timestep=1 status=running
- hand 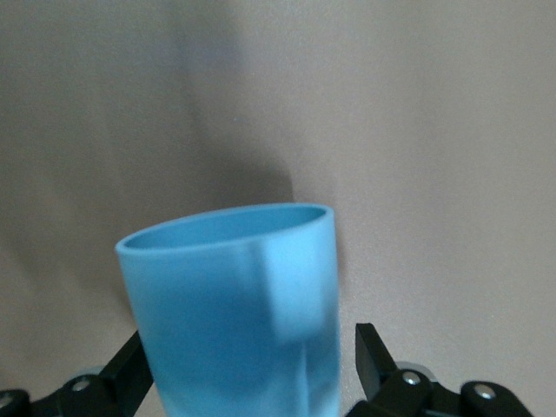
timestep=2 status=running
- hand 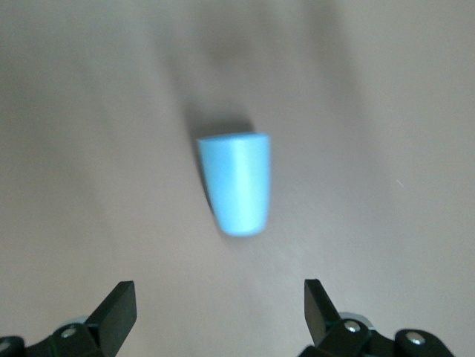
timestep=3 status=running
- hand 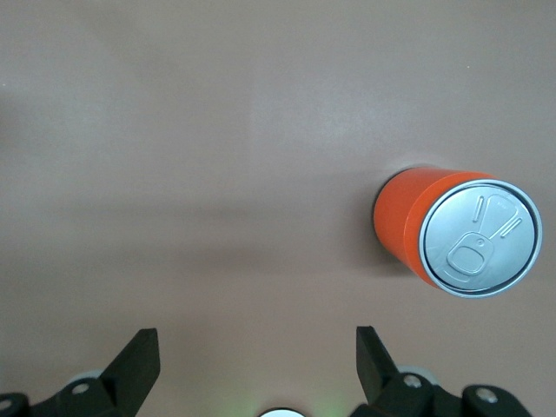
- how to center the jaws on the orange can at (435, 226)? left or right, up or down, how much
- Right 0.22 m; up 0.01 m.
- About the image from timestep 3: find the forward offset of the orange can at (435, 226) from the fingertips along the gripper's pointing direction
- 0.28 m.
